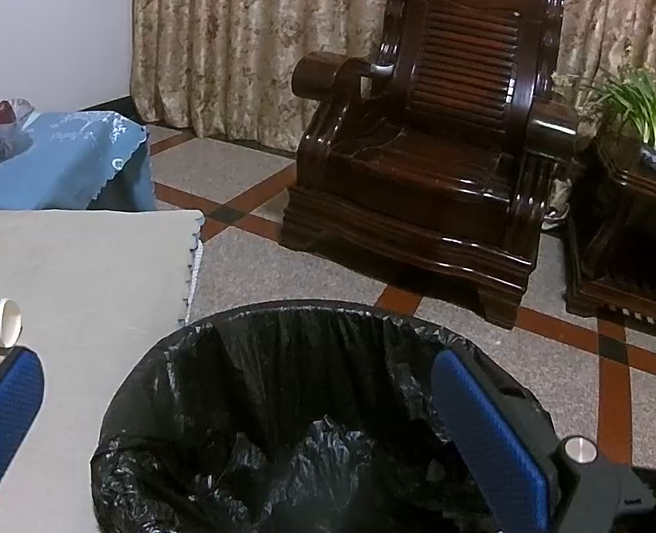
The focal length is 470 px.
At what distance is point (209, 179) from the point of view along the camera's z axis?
1.969m

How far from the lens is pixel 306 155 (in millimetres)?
1399

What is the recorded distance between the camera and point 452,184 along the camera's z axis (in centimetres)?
125.4

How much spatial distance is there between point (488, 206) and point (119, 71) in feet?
7.234

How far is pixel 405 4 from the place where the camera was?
1610mm

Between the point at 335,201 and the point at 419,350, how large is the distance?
989 mm

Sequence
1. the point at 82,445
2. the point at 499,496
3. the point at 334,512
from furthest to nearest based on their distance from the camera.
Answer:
the point at 334,512
the point at 82,445
the point at 499,496

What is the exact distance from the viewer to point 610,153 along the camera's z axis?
1.320m

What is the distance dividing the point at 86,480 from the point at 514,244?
1.175 meters

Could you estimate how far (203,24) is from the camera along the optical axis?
6.949 feet

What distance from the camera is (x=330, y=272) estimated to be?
146.9 centimetres

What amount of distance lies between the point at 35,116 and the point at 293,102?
1.406 meters

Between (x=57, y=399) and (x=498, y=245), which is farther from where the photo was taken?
(x=498, y=245)

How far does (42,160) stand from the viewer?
0.795 meters

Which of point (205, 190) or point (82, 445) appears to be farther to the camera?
point (205, 190)

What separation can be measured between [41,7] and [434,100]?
73.85 inches

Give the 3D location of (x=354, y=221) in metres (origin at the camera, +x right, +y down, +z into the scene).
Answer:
(0.079, -0.132, 1.398)

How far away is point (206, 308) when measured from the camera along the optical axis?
4.099 feet

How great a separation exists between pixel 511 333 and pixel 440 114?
849mm

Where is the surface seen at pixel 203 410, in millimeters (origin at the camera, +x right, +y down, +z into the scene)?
(-108, 133, 405)

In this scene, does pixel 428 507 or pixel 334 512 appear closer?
pixel 428 507

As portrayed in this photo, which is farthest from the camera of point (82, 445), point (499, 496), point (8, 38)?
point (8, 38)

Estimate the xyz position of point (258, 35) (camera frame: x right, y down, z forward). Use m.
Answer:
(-0.311, -1.130, 2.104)
